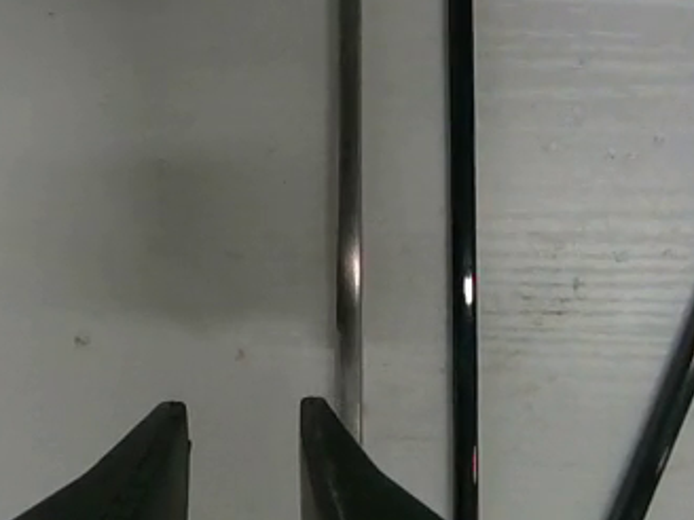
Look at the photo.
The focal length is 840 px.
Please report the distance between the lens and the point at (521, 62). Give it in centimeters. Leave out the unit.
14.0
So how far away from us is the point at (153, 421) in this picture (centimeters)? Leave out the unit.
12.6
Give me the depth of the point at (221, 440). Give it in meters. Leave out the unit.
0.176
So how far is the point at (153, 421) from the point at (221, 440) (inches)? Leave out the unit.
2.0
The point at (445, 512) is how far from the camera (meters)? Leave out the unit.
0.182
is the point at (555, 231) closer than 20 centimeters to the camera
yes
